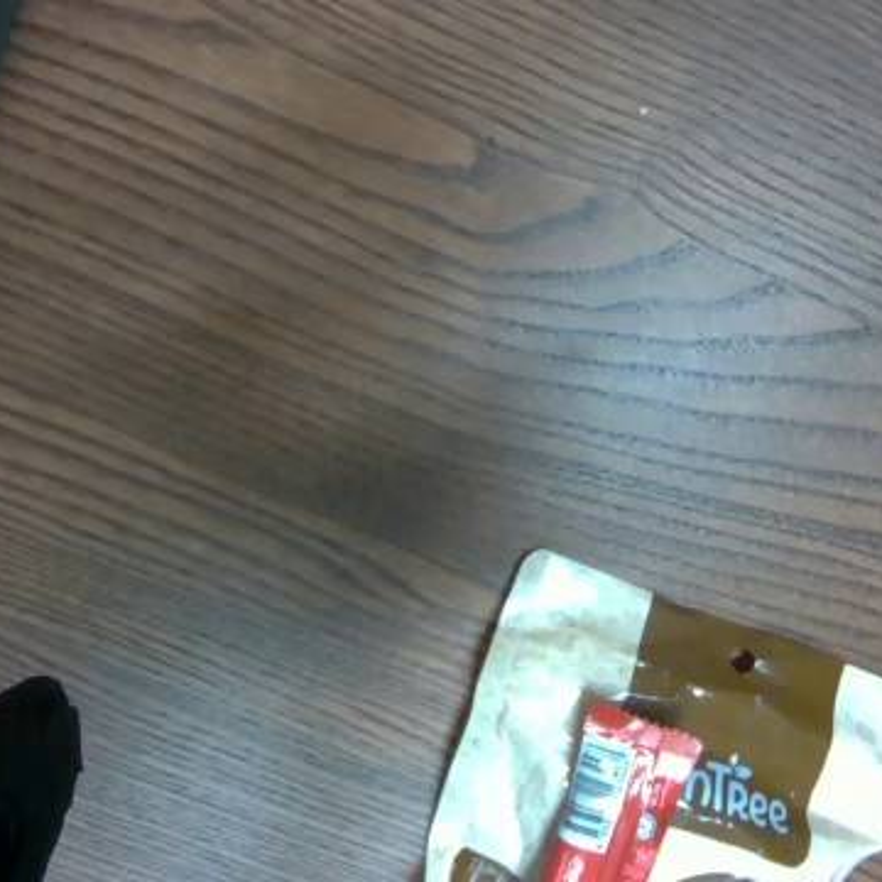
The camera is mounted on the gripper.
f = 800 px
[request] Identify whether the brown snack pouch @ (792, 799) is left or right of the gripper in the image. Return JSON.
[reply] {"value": "right"}
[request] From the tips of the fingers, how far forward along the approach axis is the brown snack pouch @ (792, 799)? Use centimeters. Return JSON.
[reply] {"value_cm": 10.2}
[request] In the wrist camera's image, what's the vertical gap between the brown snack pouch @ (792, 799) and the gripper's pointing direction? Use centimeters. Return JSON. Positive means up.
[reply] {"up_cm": -13.7}
